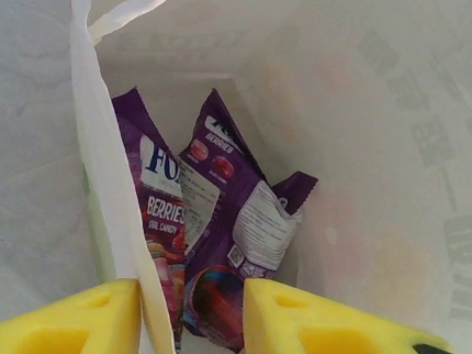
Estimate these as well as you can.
To protect a centred gripper from the bag @ 360,13, on which side should a bumper pad go, left or right?
right
Rotate the picture 90 degrees anticlockwise: which edge, top or bottom, is the bag @ 360,13 now closer to?
top
